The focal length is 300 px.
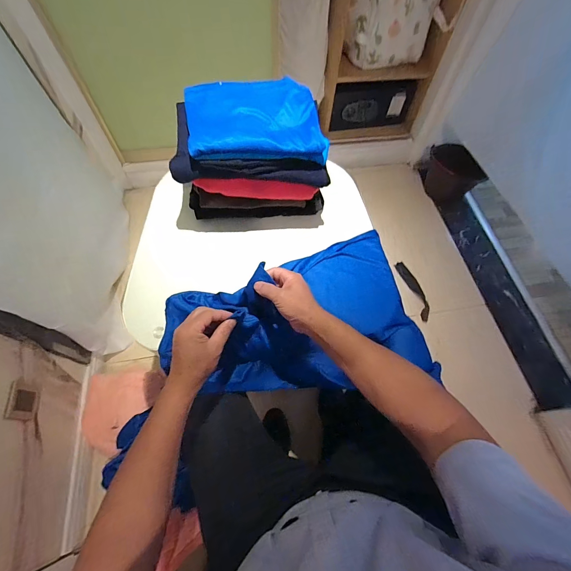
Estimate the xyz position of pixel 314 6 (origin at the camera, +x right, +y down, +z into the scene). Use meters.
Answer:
(0.116, -1.093, 1.149)

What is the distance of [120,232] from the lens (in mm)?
1294

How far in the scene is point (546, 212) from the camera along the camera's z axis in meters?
1.13

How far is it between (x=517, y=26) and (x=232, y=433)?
1639 millimetres

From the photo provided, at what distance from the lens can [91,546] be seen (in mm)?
330

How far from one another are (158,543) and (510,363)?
1282 millimetres

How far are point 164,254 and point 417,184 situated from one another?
154.1cm

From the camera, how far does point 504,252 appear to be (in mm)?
1428

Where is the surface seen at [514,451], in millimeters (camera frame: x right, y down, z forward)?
(843, 610, 1068)

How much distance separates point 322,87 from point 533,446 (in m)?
1.74

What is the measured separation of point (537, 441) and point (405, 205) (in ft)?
3.57

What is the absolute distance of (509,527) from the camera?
0.25 m

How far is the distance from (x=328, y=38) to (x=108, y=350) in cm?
157.9

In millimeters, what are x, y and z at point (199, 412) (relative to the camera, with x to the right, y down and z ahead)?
(-168, 247, 582)

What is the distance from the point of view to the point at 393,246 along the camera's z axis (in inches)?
54.75

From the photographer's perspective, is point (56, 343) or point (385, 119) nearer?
point (56, 343)

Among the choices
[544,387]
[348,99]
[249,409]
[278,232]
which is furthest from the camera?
[348,99]

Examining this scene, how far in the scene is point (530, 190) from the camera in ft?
3.86

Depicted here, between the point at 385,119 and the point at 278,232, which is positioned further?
the point at 385,119

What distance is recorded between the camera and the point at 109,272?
1.16 m

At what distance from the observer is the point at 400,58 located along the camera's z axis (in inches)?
52.55

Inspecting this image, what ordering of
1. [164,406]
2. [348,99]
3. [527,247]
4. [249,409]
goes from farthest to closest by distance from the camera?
[348,99], [527,247], [249,409], [164,406]

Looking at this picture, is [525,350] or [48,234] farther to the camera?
[525,350]
